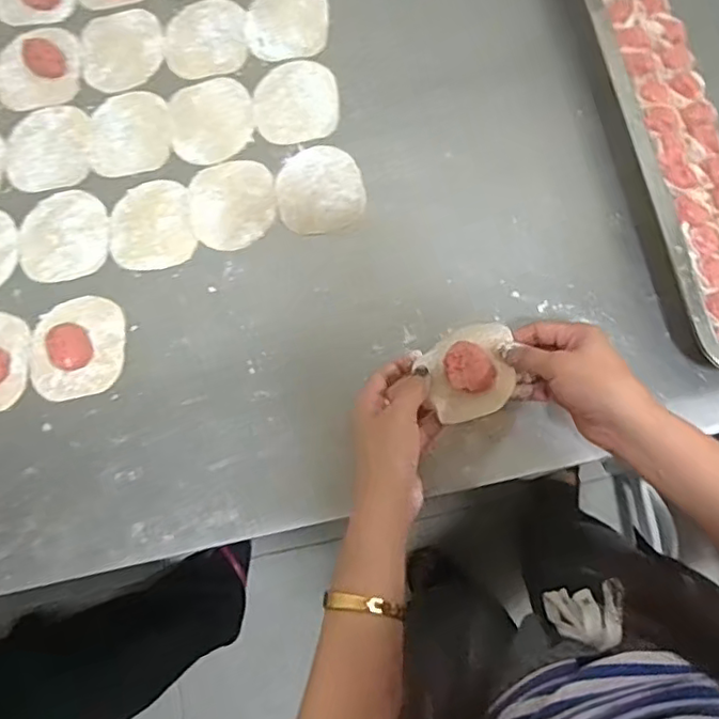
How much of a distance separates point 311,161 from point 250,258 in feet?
0.349

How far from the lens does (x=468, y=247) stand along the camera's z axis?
0.543m

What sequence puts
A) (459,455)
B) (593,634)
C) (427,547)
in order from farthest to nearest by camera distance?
(427,547) → (459,455) → (593,634)

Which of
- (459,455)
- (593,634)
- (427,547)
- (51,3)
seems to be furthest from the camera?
(427,547)

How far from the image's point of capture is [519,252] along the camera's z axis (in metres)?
0.539

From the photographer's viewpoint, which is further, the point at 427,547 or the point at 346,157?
the point at 427,547

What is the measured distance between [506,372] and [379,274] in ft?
0.480

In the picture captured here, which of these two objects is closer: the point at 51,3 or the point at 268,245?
the point at 268,245

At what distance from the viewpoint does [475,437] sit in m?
0.504

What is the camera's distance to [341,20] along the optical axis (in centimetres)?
59.5

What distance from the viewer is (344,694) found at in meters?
0.352

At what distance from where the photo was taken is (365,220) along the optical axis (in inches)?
21.76

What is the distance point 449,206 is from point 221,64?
259 millimetres

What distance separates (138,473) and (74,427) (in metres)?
0.068

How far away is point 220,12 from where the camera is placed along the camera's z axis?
0.606 m

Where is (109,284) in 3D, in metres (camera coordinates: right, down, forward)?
(-0.218, -0.066, 0.563)

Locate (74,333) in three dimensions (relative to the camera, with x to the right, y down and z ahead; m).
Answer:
(-0.241, -0.022, 0.547)

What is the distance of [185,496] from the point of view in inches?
20.42

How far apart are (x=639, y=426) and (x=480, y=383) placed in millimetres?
118

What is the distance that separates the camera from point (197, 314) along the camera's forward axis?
548 millimetres

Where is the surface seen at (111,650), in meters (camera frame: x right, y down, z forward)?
(-0.345, 0.408, 0.921)

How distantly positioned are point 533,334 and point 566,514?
2.951 feet

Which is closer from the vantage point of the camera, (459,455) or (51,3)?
(459,455)
